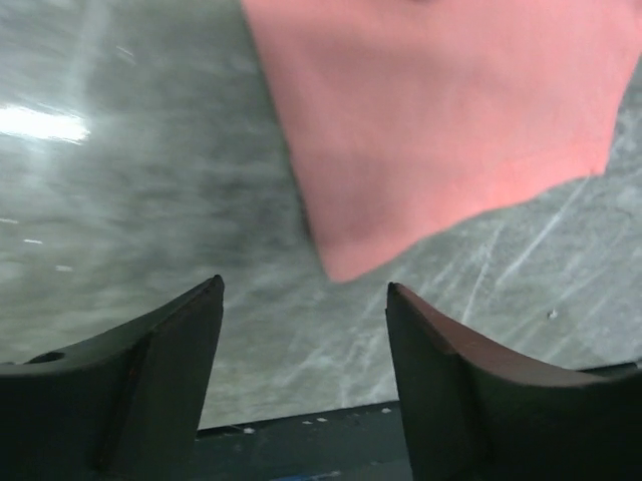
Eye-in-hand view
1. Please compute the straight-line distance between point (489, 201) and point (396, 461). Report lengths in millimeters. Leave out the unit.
218
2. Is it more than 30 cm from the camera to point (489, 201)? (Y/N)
N
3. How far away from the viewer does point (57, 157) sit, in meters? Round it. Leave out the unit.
0.14
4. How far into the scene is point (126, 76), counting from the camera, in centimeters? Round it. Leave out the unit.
13
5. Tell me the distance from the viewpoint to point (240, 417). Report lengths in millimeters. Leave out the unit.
244
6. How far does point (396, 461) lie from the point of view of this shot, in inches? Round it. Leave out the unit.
12
